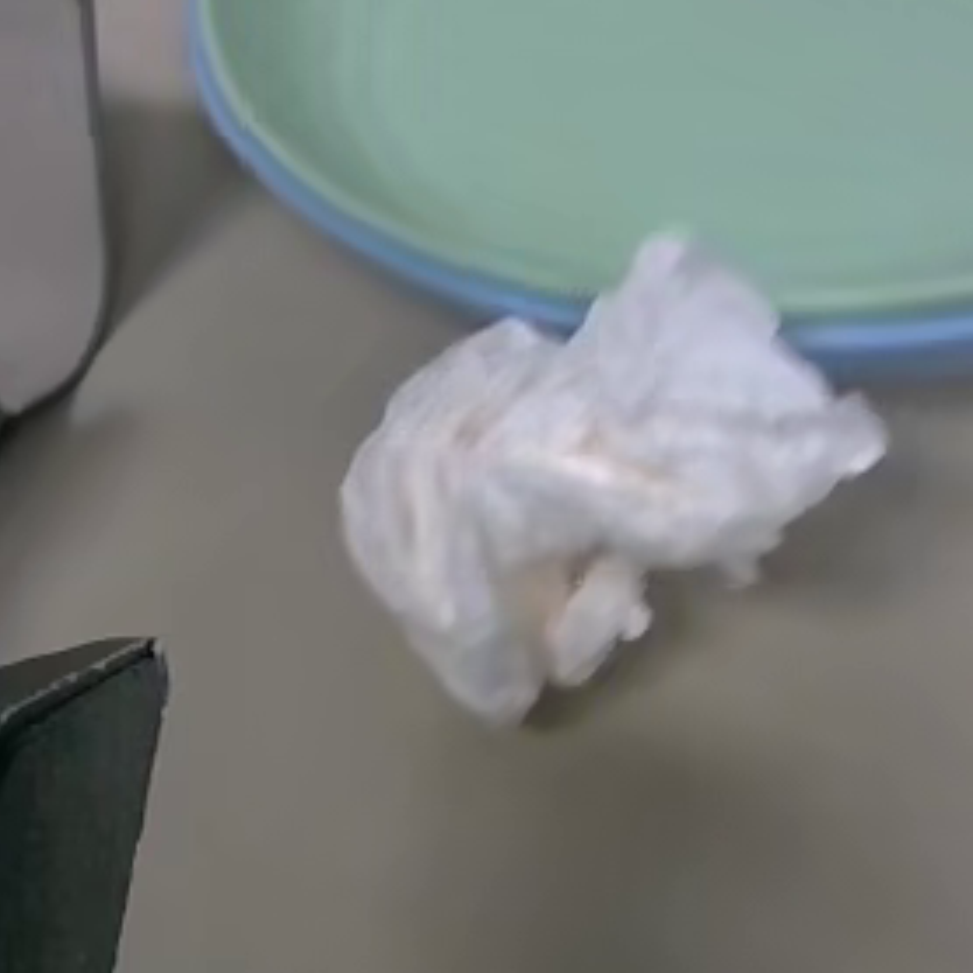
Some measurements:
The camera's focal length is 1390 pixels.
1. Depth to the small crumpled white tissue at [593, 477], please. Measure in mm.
The camera is 140 millimeters from the small crumpled white tissue at [593, 477].
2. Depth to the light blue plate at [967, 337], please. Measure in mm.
The camera is 145 millimeters from the light blue plate at [967, 337].
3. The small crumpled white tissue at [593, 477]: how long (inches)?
2.0 inches, roughly.
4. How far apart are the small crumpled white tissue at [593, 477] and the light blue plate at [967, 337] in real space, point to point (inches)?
It's about 1.7 inches.
